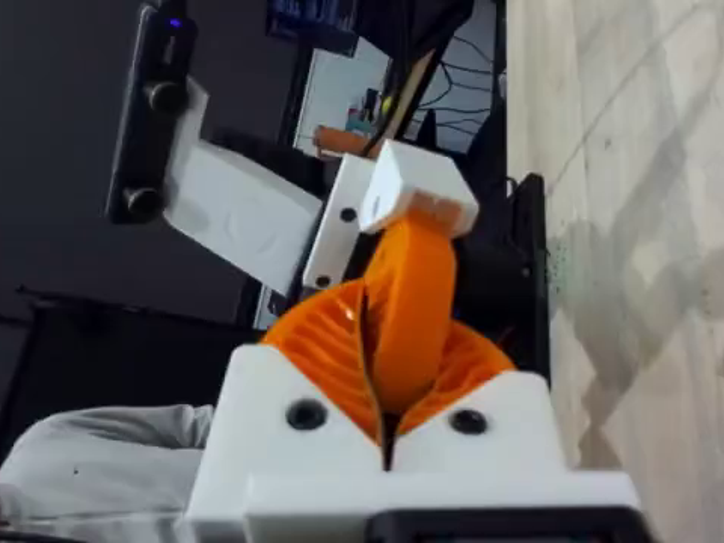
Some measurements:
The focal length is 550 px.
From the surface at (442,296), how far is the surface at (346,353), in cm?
About 3.4 centimeters.
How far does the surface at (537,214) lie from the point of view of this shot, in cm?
About 45.9 centimeters.
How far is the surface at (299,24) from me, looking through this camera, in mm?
About 1733 millimeters.
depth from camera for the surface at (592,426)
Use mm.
About 343 millimeters.
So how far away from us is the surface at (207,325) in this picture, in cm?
About 167.0 centimeters.
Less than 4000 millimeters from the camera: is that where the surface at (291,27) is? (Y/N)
Y.
